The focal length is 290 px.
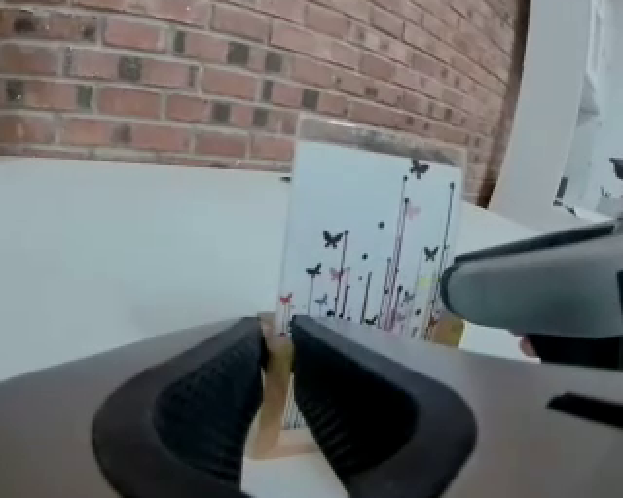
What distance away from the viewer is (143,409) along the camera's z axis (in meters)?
0.061

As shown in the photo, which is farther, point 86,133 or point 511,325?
point 86,133

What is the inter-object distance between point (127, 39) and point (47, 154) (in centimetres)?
24.1

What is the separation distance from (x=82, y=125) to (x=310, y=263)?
0.496 metres

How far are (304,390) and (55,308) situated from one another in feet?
0.552

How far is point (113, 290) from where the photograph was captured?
190 mm

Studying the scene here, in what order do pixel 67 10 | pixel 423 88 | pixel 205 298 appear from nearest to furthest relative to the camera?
pixel 205 298, pixel 67 10, pixel 423 88

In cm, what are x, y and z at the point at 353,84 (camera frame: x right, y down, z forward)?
(10.6, -37.8, 61.2)

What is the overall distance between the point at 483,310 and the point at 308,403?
0.072m

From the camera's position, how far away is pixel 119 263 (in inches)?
8.60

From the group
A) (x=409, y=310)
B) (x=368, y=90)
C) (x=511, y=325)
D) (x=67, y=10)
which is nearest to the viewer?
(x=511, y=325)

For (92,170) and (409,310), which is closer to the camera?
(409,310)

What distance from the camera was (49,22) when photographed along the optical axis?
258mm

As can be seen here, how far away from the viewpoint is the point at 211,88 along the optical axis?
0.457 meters

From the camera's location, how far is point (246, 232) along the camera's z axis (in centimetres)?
33.0

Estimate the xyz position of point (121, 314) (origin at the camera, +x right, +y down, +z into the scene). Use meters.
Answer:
(-0.124, 0.049, 0.176)

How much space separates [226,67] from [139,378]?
538 millimetres

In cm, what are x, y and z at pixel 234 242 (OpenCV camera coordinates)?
(-8.1, -0.6, 30.5)

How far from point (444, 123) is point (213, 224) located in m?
0.855

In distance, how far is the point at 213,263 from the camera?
260 mm

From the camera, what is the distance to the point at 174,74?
16.16 inches

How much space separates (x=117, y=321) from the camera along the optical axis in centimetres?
16.9

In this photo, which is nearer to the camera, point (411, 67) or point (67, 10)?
point (67, 10)
